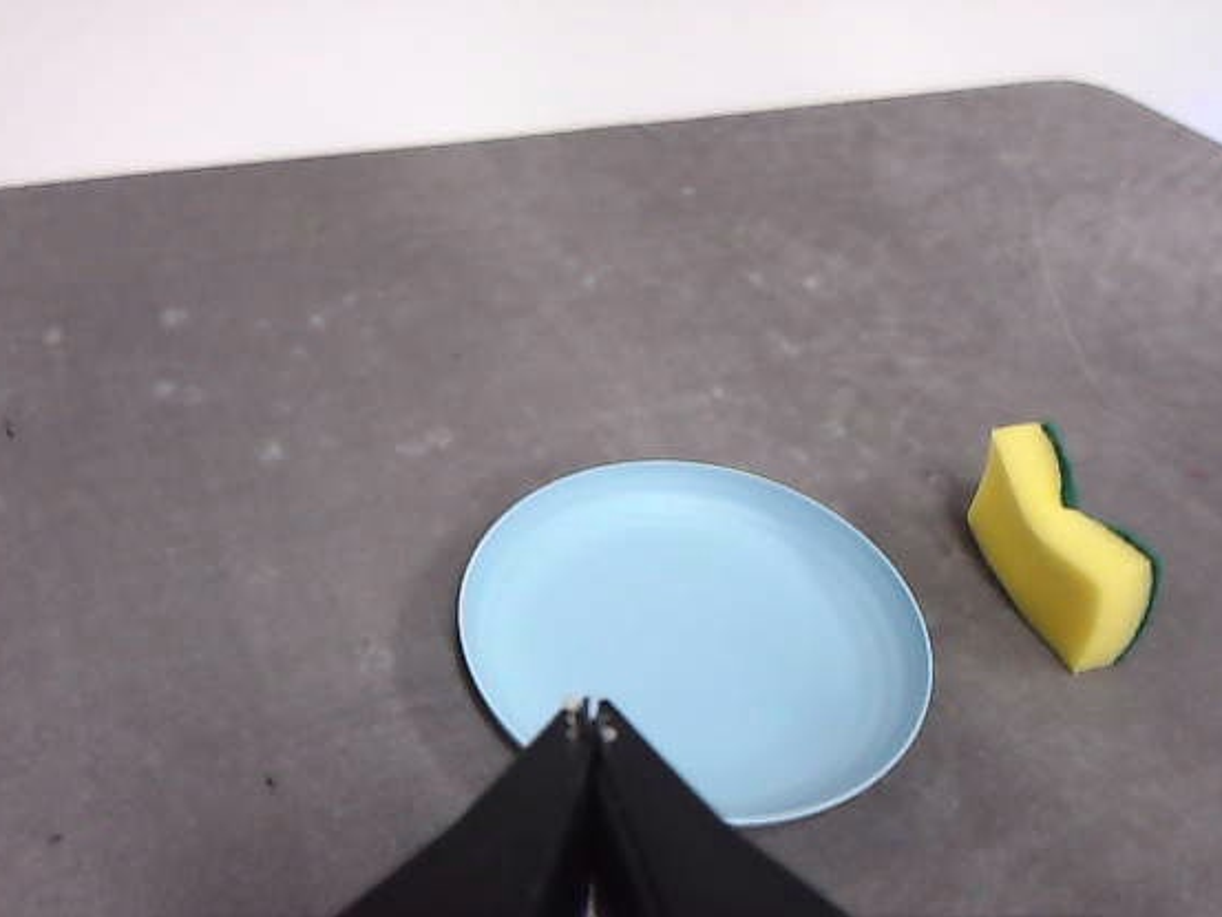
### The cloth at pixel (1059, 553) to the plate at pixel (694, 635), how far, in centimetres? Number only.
16.1

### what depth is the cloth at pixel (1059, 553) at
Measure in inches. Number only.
17.2

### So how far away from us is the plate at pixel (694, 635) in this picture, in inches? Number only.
17.5

